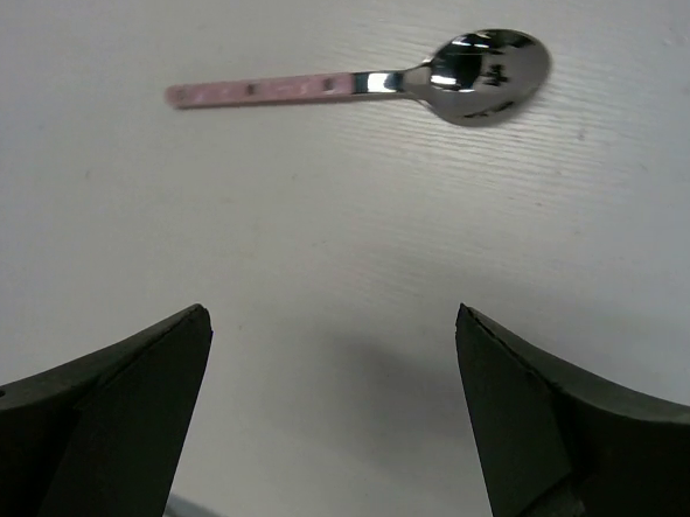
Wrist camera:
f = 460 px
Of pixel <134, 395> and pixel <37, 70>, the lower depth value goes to pixel <134, 395>.
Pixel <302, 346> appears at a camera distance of 27.4 cm.
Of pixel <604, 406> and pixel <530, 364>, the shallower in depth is pixel <604, 406>.
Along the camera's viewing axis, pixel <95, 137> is 29.7 cm out.
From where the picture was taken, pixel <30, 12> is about 30.0 cm away.
